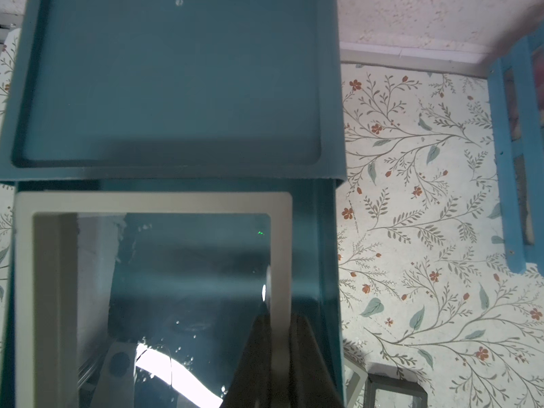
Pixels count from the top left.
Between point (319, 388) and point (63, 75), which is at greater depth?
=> That's point (63, 75).
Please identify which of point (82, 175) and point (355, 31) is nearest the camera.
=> Point (82, 175), I think.
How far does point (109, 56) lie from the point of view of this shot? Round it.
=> The depth is 14 cm.
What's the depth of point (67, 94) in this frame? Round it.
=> The depth is 14 cm.
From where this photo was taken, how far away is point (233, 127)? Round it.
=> 13 cm, roughly.
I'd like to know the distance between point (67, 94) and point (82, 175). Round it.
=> roughly 6 cm
